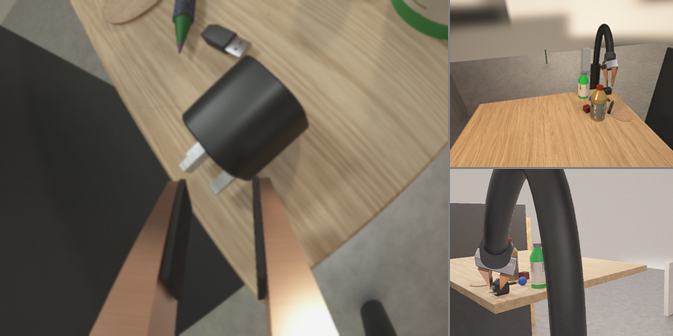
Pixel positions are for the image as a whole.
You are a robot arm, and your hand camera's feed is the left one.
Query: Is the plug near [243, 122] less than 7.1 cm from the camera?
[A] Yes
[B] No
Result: B
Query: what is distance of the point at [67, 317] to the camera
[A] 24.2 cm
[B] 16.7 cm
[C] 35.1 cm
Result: C
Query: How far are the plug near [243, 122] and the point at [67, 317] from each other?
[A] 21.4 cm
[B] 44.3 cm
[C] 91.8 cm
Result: B
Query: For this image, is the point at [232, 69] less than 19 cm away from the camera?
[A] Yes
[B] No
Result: A
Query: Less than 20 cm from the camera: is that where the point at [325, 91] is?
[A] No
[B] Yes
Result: B
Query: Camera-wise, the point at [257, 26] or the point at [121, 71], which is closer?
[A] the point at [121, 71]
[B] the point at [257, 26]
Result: B
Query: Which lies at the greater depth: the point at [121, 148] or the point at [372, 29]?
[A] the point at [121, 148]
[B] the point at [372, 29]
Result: A
